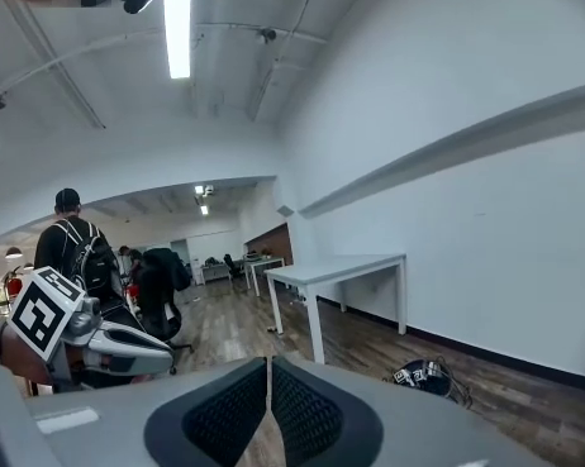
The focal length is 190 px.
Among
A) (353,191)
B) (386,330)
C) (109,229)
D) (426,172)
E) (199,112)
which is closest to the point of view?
(426,172)

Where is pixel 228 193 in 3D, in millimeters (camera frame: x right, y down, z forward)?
(-1916, -1268, 5615)

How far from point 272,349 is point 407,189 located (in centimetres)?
189.6

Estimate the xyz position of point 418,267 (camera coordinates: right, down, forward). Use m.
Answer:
(1.059, 0.254, 1.447)

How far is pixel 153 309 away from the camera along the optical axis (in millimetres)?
1368

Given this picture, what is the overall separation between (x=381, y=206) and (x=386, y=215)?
0.10m

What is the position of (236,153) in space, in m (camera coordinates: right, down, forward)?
(-0.857, -1.273, 2.866)

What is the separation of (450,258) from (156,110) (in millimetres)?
3970

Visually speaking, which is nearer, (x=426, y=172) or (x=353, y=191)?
(x=426, y=172)

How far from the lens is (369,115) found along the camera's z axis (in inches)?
60.24

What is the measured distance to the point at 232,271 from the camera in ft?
18.57

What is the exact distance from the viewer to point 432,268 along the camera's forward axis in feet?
4.36

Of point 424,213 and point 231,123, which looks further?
point 231,123

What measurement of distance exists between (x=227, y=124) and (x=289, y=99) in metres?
1.05

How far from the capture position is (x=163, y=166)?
2.43m

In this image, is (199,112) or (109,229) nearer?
(199,112)

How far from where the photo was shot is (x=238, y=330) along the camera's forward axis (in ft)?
7.23

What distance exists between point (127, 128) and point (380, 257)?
387.7 centimetres

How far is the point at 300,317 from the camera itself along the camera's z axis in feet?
8.03

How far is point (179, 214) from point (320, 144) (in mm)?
4890

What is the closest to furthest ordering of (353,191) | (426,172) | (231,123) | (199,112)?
(426,172) < (353,191) < (199,112) < (231,123)

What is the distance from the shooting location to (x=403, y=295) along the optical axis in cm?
154.2

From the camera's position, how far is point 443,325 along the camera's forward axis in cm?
121.1
